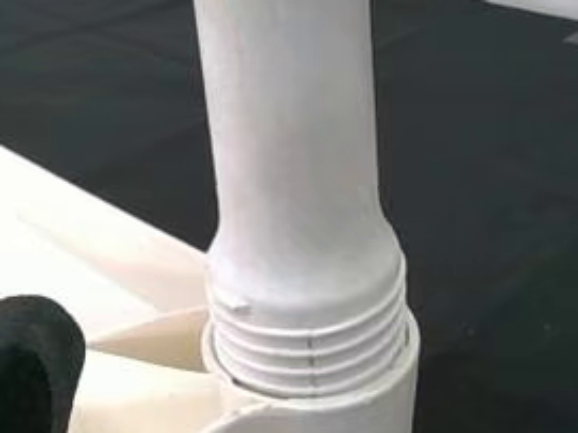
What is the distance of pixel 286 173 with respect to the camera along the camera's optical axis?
0.207m

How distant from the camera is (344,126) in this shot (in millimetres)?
205

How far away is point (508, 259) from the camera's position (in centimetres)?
34.5

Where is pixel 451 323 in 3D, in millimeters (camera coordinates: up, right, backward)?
(-38, 59, -311)

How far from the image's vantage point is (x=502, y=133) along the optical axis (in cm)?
44.3

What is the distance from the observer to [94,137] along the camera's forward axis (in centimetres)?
45.4

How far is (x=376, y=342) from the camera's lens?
0.231 meters

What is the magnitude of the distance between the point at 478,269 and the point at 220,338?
139 mm

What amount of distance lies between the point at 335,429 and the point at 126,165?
22.3 centimetres

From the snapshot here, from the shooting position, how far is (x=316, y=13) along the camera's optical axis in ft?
0.614

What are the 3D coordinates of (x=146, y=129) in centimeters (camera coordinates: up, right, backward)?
(4.6, -7.5, -46.4)

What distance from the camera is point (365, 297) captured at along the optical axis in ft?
0.748

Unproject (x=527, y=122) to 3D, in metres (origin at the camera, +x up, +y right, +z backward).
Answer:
(0.049, 0.126, -0.454)

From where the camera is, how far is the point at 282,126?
0.200m
